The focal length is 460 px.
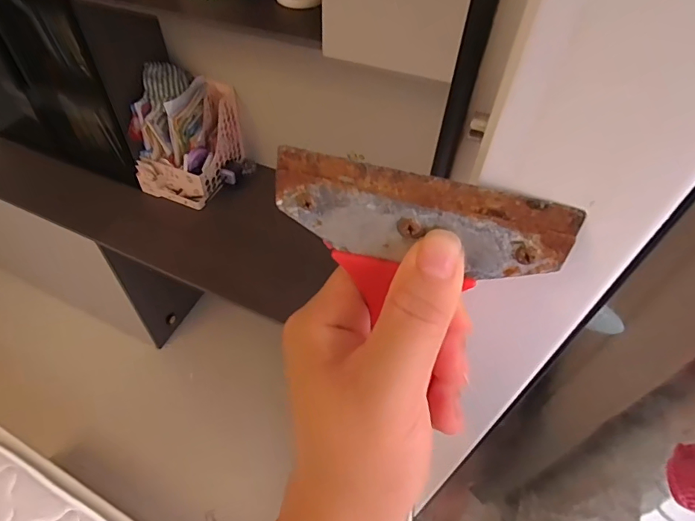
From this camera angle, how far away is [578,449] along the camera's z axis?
1152 mm

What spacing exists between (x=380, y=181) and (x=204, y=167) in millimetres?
1409

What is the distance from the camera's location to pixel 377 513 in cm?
15.3

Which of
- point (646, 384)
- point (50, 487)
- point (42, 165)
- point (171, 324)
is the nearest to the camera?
point (646, 384)

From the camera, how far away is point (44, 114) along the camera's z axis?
4.814 ft

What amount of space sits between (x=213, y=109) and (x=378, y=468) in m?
1.444

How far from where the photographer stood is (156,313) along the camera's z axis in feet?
6.000

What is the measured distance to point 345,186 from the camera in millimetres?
157

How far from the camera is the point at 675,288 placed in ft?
3.178

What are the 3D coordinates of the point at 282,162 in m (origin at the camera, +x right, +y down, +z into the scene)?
(-0.023, -0.034, 0.158)

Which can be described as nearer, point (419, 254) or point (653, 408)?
point (419, 254)

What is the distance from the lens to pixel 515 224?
15.0cm

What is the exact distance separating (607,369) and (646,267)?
0.248m

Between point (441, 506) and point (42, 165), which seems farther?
point (42, 165)

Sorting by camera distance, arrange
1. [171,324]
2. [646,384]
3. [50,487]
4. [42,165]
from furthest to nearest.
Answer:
1. [171,324]
2. [42,165]
3. [50,487]
4. [646,384]

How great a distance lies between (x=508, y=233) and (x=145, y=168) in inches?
59.22

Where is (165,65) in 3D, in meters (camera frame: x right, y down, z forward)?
(-0.573, -0.612, 1.369)

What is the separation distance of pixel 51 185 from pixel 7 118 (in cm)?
29.7

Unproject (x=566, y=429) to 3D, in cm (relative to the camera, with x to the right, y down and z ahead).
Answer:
(50.4, 39.4, 115.9)

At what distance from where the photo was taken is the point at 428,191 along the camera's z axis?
0.152m

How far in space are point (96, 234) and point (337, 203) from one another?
1945mm

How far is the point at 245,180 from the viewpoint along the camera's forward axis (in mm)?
1588

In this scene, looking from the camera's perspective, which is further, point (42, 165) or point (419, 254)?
point (42, 165)
